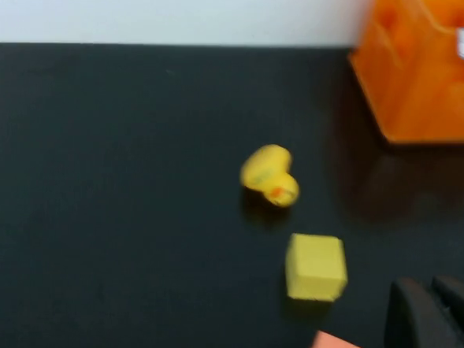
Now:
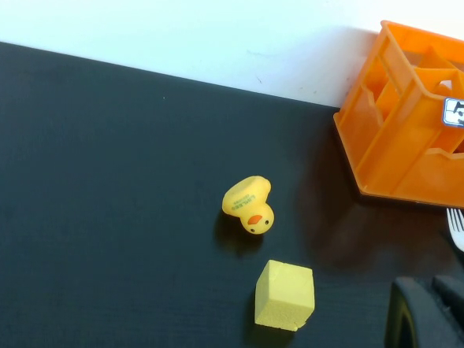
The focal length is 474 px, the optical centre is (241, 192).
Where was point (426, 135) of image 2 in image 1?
[448, 73]
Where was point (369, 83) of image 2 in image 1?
[379, 19]
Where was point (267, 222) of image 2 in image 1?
[292, 194]
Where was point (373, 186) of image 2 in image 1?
[400, 135]
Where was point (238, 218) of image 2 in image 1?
[260, 192]
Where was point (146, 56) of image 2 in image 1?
[145, 31]
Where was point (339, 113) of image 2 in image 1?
[354, 54]
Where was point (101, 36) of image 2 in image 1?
[96, 19]
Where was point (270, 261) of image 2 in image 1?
[296, 236]
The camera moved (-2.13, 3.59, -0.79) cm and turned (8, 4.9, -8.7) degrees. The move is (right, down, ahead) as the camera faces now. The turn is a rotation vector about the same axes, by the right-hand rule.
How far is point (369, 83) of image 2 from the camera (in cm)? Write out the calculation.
Match in image 1: (379, 19)
Lens distortion: small
Without the rotation = (379, 19) rotated by (-8, -4.9, 8.7) degrees = (350, 112)
Shift in y = 112 - 83 = 29 px
Pixels from centre = 112 - 192 = -80 px
Depth = (focal length * move down - pixels from centre * move ahead) / shift = (474 * 3.59 - (-80) * (-0.79)) / 29 = (1701.66 - 63.2) / 29 = 1638.46 / 29 = 56.5 cm
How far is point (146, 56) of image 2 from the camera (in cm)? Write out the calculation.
Match in image 1: (145, 31)
Lens distortion: small
Without the rotation = (145, 31) rotated by (-8, -4.9, 8.7) degrees = (127, 84)
Shift in y = 84 - 56 = 28 px
Pixels from centre = 84 - 192 = -108 px
Depth = (focal length * move down - pixels from centre * move ahead) / shift = (474 * 3.59 - (-108) * (-0.79)) / 28 = (1701.66 - 85.32) / 28 = 1616.34 / 28 = 57.7 cm
